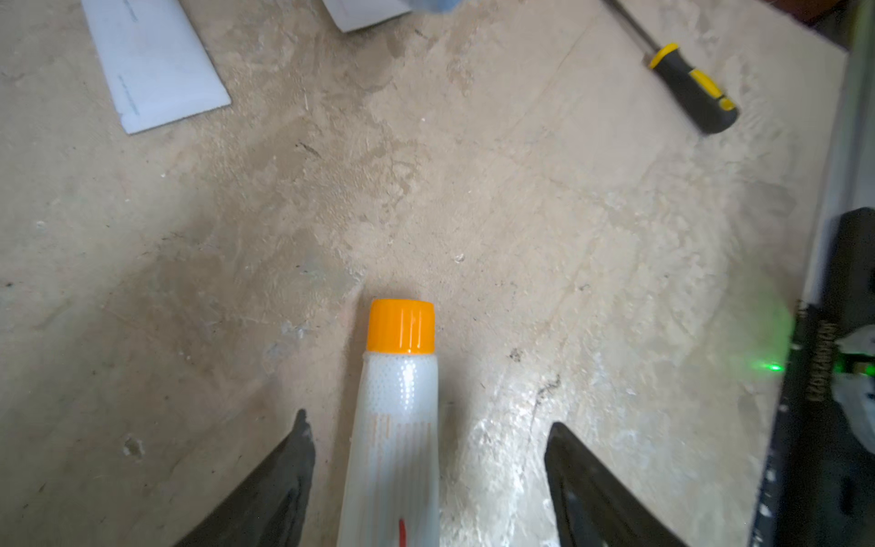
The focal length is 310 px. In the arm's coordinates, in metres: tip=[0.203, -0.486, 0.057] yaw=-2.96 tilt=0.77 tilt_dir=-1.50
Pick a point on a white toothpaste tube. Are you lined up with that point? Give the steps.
White toothpaste tube: pixel (395, 426)
Spot straight below the gripper: (429, 431)
Offset right in the image ≈ -0.013 m
Offset up in the image ≈ 0.002 m
Image right, in the arm's axes = (cos(yaw), sin(yaw)) = (cos(-2.96), sin(-2.96)) = (-0.984, -0.181)
Image up, in the arm's axes = (-sin(yaw), cos(yaw)) = (0.181, -0.984)
Move = offset right × image right + offset up × image up = -0.013 × (-0.984, -0.181) + 0.002 × (0.181, -0.984) = (0.013, 0.000) m
Target = tip + move = (0.203, -0.486) + (0.013, 0.000) = (0.216, -0.486) m
Distance to move = √(0.013² + 0.000²) = 0.013 m
Lined up (within 0.02 m)? 0.013 < 0.02, so yes
